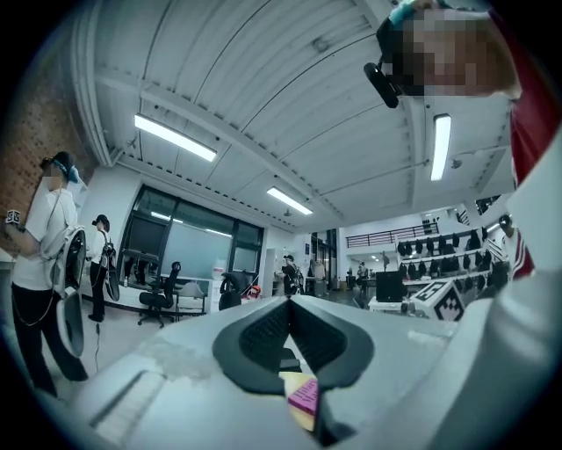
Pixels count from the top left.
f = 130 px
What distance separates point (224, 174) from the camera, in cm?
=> 233.7
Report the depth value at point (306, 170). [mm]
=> 2146
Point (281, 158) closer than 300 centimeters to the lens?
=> yes
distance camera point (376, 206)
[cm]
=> 293.7
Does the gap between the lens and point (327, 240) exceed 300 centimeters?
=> yes
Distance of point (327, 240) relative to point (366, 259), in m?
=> 2.213
